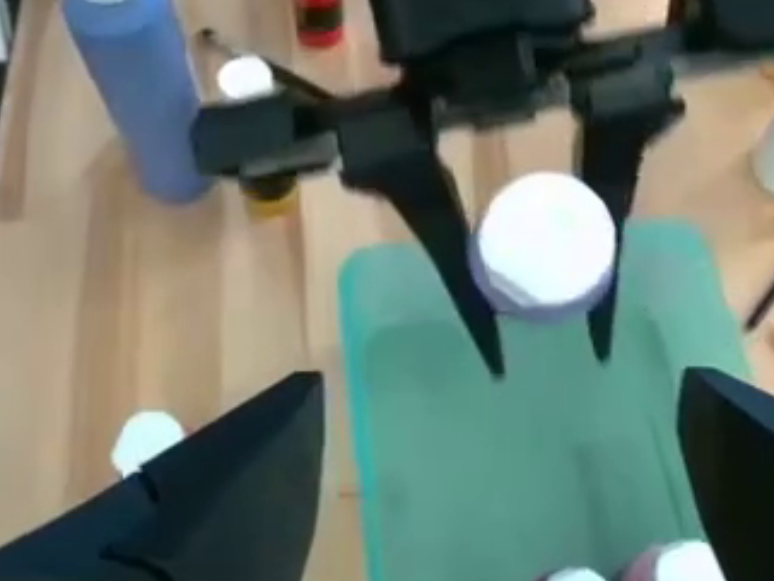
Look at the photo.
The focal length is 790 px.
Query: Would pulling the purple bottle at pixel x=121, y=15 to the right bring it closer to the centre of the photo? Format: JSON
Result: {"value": "yes"}
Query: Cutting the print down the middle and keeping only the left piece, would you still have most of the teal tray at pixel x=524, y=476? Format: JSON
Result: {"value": "no"}
